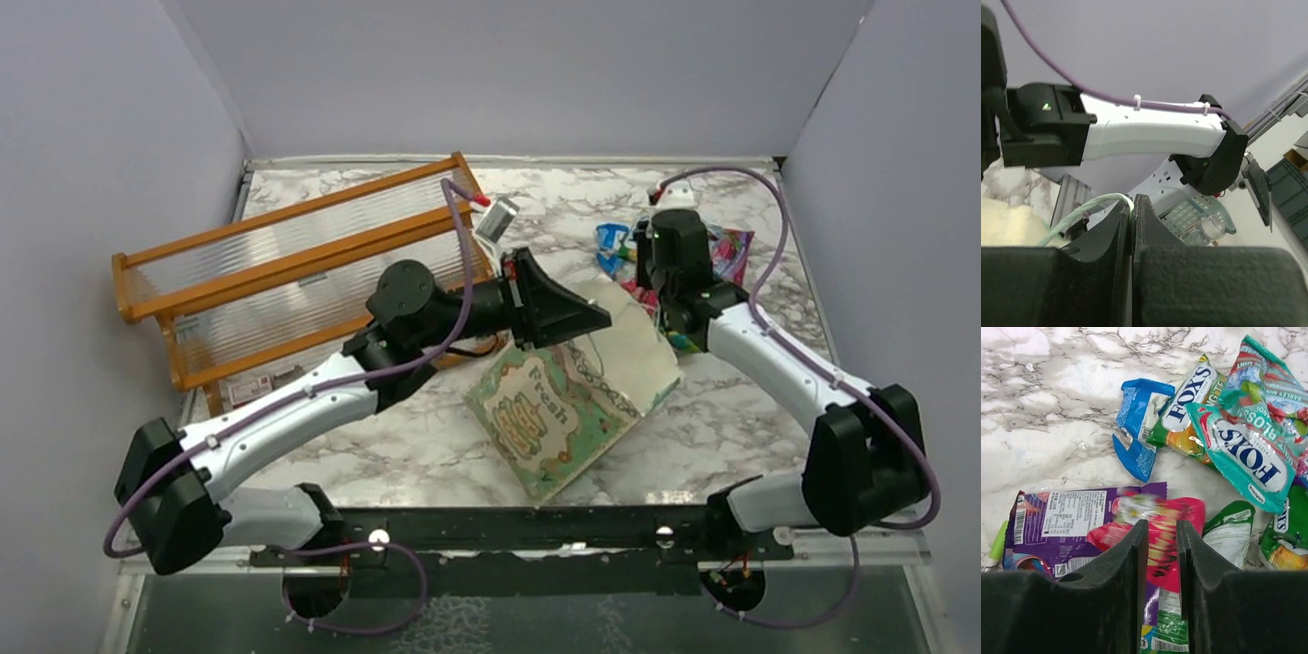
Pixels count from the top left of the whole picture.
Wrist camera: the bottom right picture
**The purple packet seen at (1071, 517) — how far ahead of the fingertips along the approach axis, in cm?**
7.0 centimetres

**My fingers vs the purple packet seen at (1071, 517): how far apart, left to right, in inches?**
3.7 inches to the left

